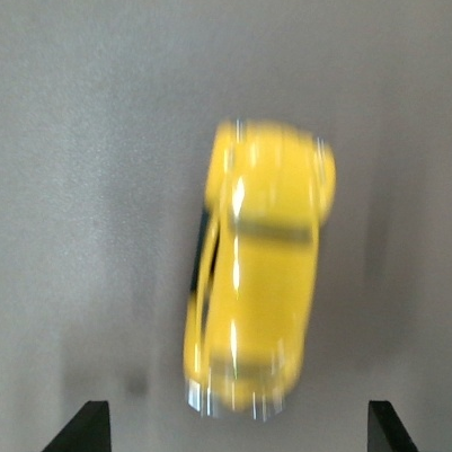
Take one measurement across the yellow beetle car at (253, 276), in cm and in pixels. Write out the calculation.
True size: about 12.1 cm
Opposite edges: (228, 410), (282, 124)
Size in the image = sqrt((282 - 228)^2 + (410 - 124)^2) = 291 px
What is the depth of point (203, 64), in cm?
16.9
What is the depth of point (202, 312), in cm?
15.0
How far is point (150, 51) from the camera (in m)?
0.166
